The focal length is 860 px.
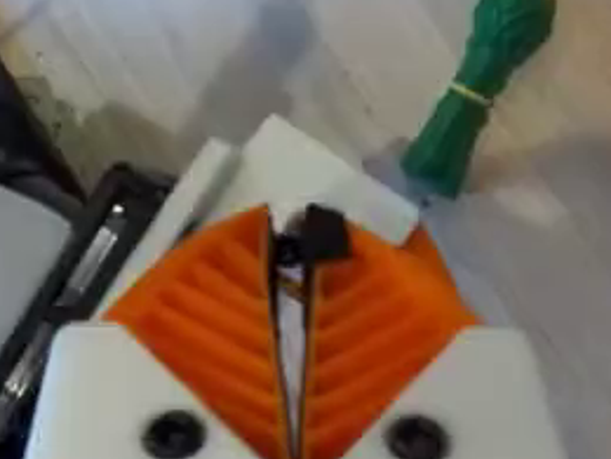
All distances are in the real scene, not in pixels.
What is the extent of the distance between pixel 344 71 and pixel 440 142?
0.069m

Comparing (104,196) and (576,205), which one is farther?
(576,205)

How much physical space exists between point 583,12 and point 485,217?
0.104m

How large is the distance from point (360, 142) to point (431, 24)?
0.066 metres

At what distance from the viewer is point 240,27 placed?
1.448ft

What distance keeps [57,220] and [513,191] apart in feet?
0.774

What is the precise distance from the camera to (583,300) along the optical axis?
39.9 cm

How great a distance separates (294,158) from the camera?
0.252 metres

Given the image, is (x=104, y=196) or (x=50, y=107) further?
(x=50, y=107)

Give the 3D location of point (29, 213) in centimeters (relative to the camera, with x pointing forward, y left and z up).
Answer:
(23.3, 7.6, 0.5)

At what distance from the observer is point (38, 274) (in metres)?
0.240

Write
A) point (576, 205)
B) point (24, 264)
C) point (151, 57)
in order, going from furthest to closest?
point (151, 57)
point (576, 205)
point (24, 264)

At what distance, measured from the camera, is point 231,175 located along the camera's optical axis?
25.1 centimetres

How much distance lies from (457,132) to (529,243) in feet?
0.211

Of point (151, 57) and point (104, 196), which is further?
point (151, 57)

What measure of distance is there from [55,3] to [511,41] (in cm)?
24.8

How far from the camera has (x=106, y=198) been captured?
0.799ft

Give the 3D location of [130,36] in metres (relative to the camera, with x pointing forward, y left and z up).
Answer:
(0.458, 0.094, 0.103)

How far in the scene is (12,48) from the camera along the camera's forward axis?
47.7 cm

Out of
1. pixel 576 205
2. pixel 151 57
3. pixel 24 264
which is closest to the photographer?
pixel 24 264

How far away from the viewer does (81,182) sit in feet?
1.533

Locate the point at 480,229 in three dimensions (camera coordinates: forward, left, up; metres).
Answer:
(0.411, -0.083, 0.000)

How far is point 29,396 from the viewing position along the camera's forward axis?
0.800 feet
